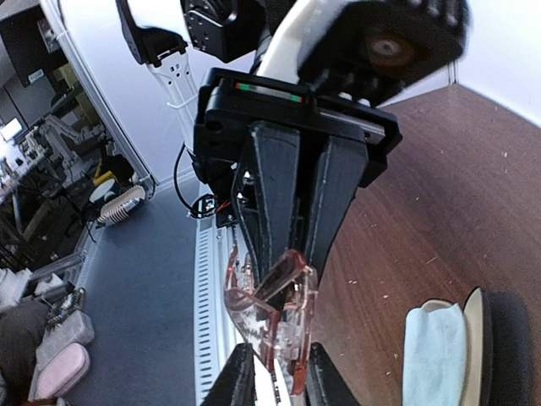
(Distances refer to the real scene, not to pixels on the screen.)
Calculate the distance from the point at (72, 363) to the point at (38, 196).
416.7 centimeters
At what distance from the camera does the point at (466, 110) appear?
60.3 centimeters
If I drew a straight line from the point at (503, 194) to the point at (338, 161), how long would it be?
46.0 centimeters
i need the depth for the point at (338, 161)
11.4 centimeters
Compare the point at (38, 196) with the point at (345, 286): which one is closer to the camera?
The point at (345, 286)
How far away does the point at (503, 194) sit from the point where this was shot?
38.7 centimeters
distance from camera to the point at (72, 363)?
36.6 centimeters
